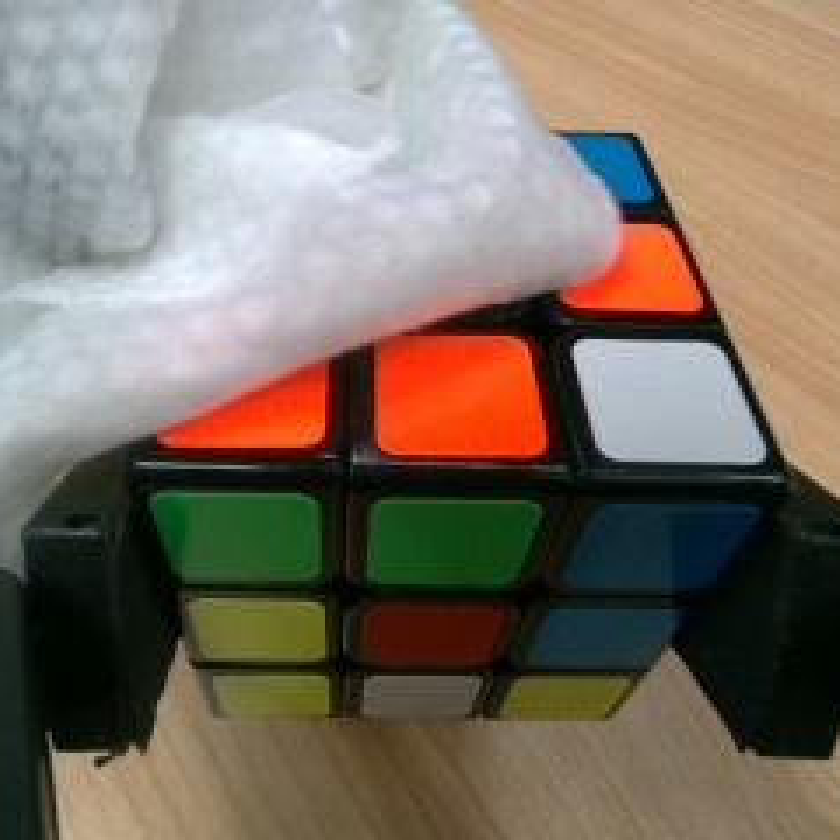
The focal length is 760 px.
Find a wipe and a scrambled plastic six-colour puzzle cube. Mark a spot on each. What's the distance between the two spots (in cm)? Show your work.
Wipe: pixel (250, 183), depth ≈ 7.5 cm
Scrambled plastic six-colour puzzle cube: pixel (449, 516), depth ≈ 7.0 cm
Gap across the image ≈ 3.7 cm
Depth gap = 7.5 − 7.0 = 0.5 cm
Straight-line distance = √(gap across the image² + depth gap²) = √(3.7² + 0.5²) = 3.7 cm
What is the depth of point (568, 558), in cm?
7.5
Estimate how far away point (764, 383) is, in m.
0.201
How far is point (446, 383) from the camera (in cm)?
7.3
